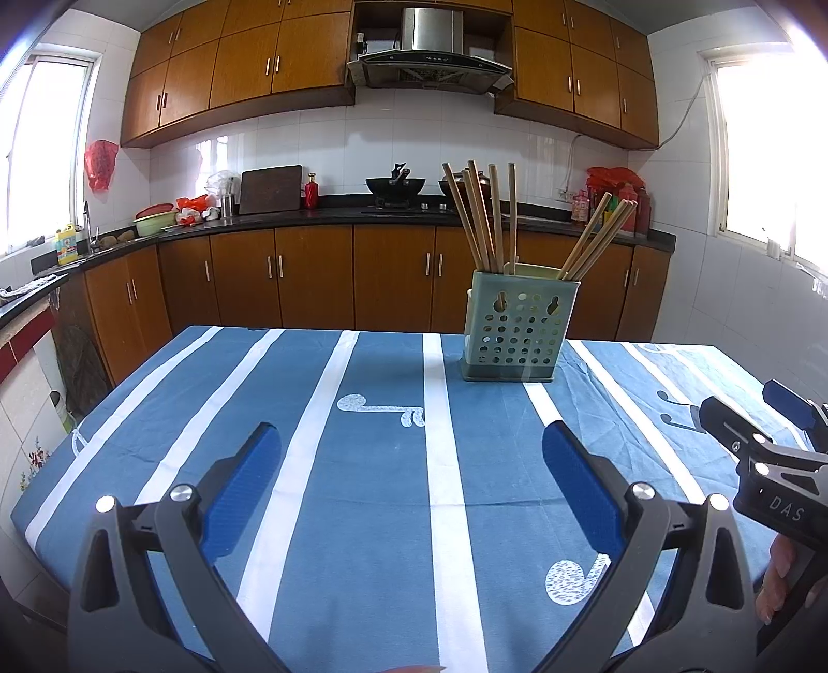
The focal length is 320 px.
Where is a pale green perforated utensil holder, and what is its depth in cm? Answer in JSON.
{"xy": [513, 337], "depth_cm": 38.5}
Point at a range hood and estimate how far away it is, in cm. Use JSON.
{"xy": [470, 75], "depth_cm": 131.3}
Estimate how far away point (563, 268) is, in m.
0.341
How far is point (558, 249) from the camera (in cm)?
149.0
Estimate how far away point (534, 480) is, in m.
0.256
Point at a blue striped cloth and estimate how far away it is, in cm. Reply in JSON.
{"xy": [412, 529], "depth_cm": 21.2}
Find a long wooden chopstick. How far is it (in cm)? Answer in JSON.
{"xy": [458, 202], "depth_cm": 30.2}
